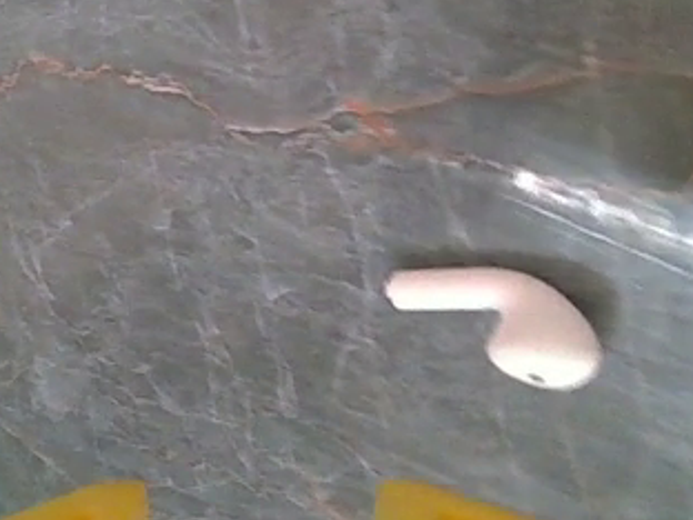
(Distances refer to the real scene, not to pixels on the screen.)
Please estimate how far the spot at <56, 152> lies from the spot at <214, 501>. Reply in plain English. The spot at <214, 501> lies at a distance from the spot at <56, 152> of about 3.5 inches.
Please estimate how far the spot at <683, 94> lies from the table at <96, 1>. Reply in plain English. The table at <96, 1> lies at a distance from the spot at <683, 94> of about 3.9 inches.
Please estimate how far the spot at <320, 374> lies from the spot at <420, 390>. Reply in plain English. The spot at <420, 390> lies at a distance from the spot at <320, 374> of about 0.8 inches.
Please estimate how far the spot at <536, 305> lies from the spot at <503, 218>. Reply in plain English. The spot at <503, 218> lies at a distance from the spot at <536, 305> of about 0.5 inches.
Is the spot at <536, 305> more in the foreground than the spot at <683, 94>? No.
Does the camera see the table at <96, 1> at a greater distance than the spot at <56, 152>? No.
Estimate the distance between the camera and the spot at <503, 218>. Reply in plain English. The distance between the camera and the spot at <503, 218> comes out to 5.2 inches.
